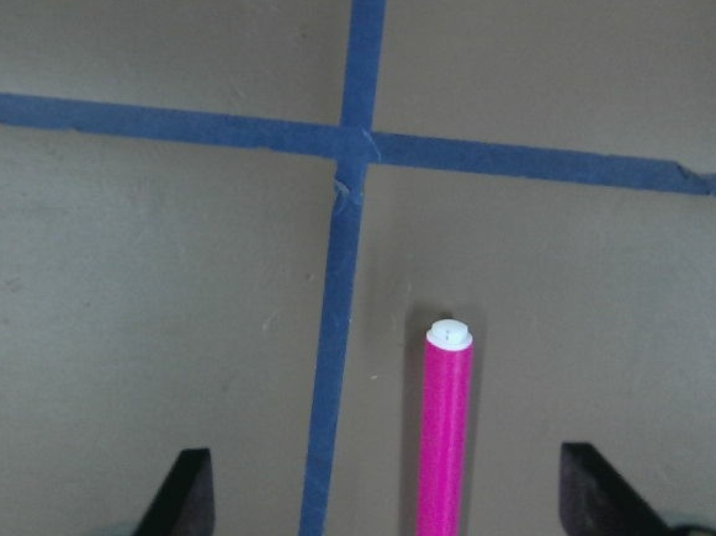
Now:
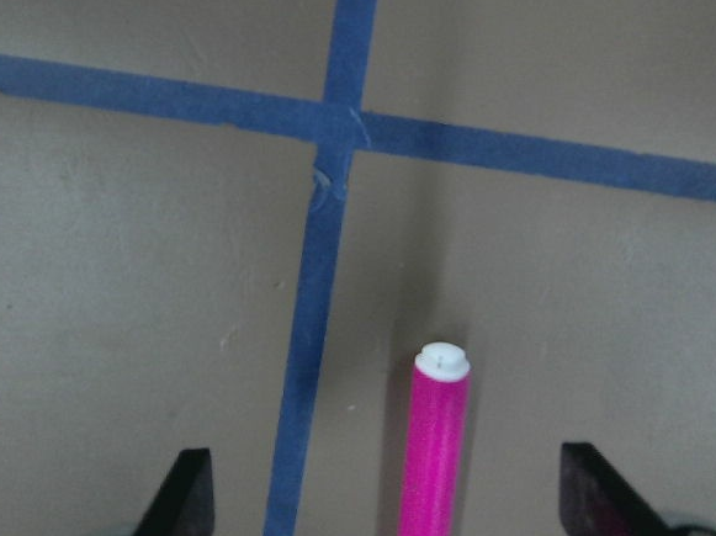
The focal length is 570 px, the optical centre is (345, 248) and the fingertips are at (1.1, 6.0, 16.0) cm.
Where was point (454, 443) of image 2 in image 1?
[463, 402]
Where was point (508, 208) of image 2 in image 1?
[498, 206]
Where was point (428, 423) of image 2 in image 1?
[439, 386]
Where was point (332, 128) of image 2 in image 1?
[348, 147]
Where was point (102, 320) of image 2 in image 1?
[165, 313]
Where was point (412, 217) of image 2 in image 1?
[418, 216]
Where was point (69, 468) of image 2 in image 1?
[140, 438]
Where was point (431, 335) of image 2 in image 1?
[439, 314]
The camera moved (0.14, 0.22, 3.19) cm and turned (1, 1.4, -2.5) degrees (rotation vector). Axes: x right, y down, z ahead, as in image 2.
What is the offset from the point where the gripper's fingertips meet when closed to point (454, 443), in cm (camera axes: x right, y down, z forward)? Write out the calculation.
Match in image 1: (463, 402)
Lens distortion: small
With the camera's turn undone = (463, 402) rotated by (-1, -1.4, 2.5) degrees = (442, 417)
Disparity in y = 417 − 443 = -26 px
Pixels from centre = 417 − 248 = 169 px
Depth = (focal length × move down − pixels from centre × move ahead) / disparity = (570 × 0.22 − 169 × 3.19) / (-26) = (125.4 − 539.11) / (-26) = -413.71 / (-26) = 15.9 cm
Right of the camera = (x − centre x) × depth / focal length = (454 − 345) × 15.9 / 570 = 3.0 cm
Down from the camera = (y − centre y) × depth / focal length = (443 − 248) × 15.9 / 570 = 5.4 cm
From the fingertips = (right, down, depth) − fingertips = (3.0, 5.4, 15.9) − (1.1, 6.0, 16.0) = (1.9, -0.6, -0.1) cm
Would closing now pinch that exact spot? yes
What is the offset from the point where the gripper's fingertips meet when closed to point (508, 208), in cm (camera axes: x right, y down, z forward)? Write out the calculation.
Match in image 1: (498, 206)
Lens distortion: small
With the camera's turn undone = (498, 206) rotated by (-1, -1.4, 2.5) degrees = (484, 223)
Disparity in x = 484 − 508 = -24 px
Pixels from centre = 484 − 345 = 139 px
Depth = (focal length × move right − pixels from centre × move ahead) / disparity = (570 × 0.14 − 139 × 3.19) / (-24) = (79.8 − 443.41) / (-24) = -363.61 / (-24) = 15.2 cm
Right of the camera = (x − centre x) × depth / focal length = (508 − 345) × 15.2 / 570 = 4.3 cm
Down from the camera = (y − centre y) × depth / focal length = (208 − 248) × 15.2 / 570 = -1.1 cm
From the fingertips = (right, down, depth) − fingertips = (4.3, -1.1, 15.2) − (1.1, 6.0, 16.0) = (3.2, -7.1, -0.8) cm
Would closing now pinch that exact spot? no
